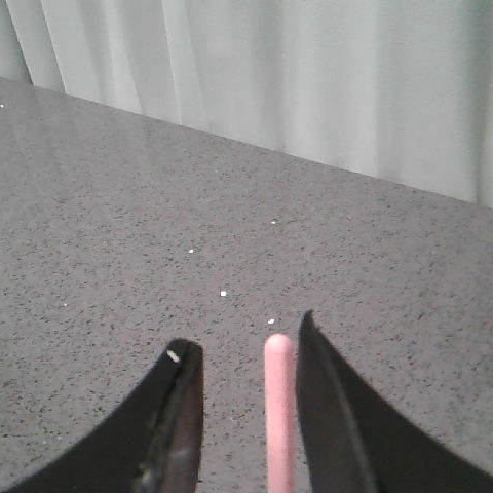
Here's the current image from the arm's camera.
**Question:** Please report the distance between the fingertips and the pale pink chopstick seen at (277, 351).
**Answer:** Around 2.7 cm

